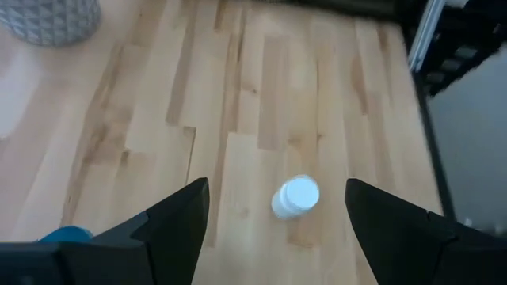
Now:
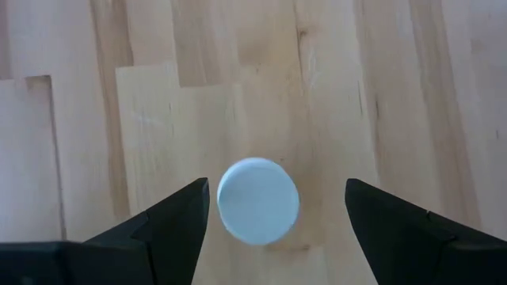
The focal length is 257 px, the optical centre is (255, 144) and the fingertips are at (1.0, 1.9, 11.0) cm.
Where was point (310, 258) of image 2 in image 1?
[312, 253]
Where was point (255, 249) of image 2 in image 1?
[281, 239]
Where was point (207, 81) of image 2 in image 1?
[271, 148]
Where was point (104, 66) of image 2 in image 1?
[223, 130]
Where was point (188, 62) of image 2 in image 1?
[263, 137]
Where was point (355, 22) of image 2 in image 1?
[345, 137]
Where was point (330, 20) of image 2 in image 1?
[333, 133]
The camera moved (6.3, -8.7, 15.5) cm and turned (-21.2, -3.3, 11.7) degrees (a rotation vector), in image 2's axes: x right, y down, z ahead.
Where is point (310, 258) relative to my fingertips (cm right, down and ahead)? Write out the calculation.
Match in image 1: (312, 253)
Lens distortion: small
Corrected for the turn = (312, 253) rotated by (21.2, 3.3, -11.7) degrees = (334, 139)
Shift in y = 139 − 258 = -119 px
Pixels from centre = 139 − 144 = -5 px
Depth = (focal length × move down − pixels from centre × move ahead) ÷ shift = (257 × (-8.7) − (-5) × 15.5) ÷ (-119) = (-2235.9 − (-77.5)) ÷ (-119) = -2158.4 ÷ (-119) = 18.1 cm
Right of the camera = (x − centre x) × depth ÷ focal length = (310 − 255) × 18.1 ÷ 257 = 3.9 cm
Down from the camera = (y − centre y) × depth ÷ focal length = (258 − 144) × 18.1 ÷ 257 = 8.0 cm
Offset = (right, down, depth) − fingertips = (3.9, 8.0, 18.1) − (1.0, 1.9, 11.0) = (2.9, 6.1, 7.1) cm
Between the fingers? no
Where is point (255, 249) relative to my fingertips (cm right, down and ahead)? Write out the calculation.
Match in image 1: (281, 239)
Lens distortion: small
Corrected for the turn = (281, 239) rotated by (21.2, 3.3, -11.7) degrees = (303, 133)
Shift in y = 133 − 249 = -116 px
Pixels from centre = 133 − 144 = -11 px
Depth = (focal length × move down − pixels from centre × move ahead) ÷ shift = (257 × (-8.7) − (-11) × 15.5) ÷ (-116) = (-2235.9 − (-170.5)) ÷ (-116) = -2065.4 ÷ (-116) = 17.8 cm
Right of the camera = (x − centre x) × depth ÷ focal length = (255 − 255) × 17.8 ÷ 257 = 0.0 cm
Down from the camera = (y − centre y) × depth ÷ focal length = (249 − 144) × 17.8 ÷ 257 = 7.3 cm
Offset = (right, down, depth) − fingertips = (0.0, 7.3, 17.8) − (1.0, 1.9, 11.0) = (-1.0, 5.4, 6.8) cm
Between the fingers? no
